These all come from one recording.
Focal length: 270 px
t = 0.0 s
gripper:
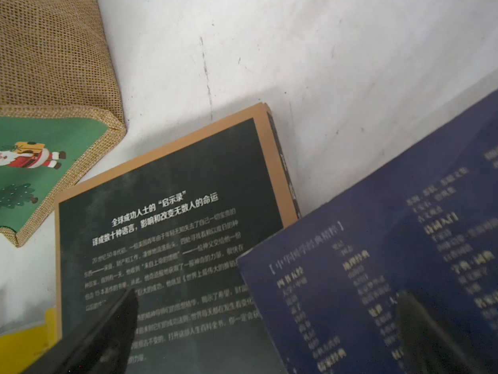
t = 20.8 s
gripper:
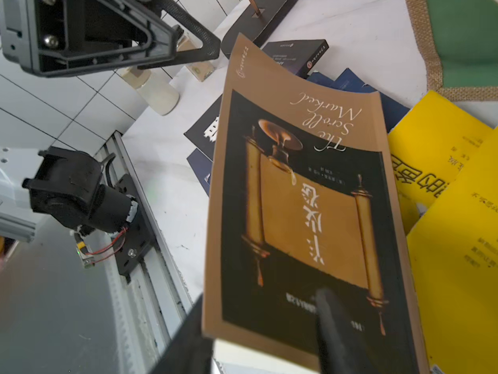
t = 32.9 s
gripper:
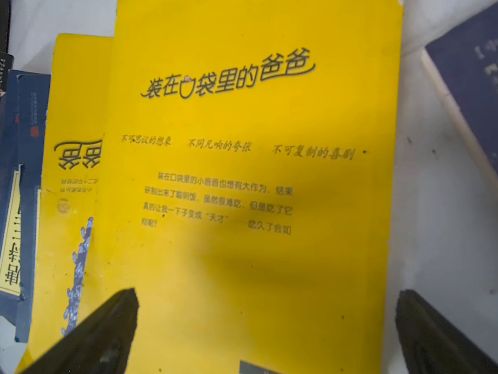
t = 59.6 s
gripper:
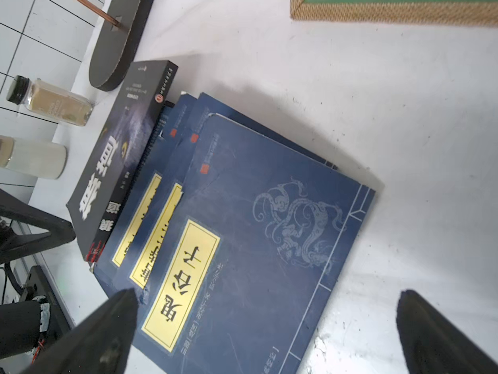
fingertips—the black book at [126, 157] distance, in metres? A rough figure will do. 0.24
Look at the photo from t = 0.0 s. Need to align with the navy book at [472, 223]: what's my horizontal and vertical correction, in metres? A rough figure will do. 0.06 right; 0.03 up
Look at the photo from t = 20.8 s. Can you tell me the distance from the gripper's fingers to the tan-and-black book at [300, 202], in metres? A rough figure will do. 0.06
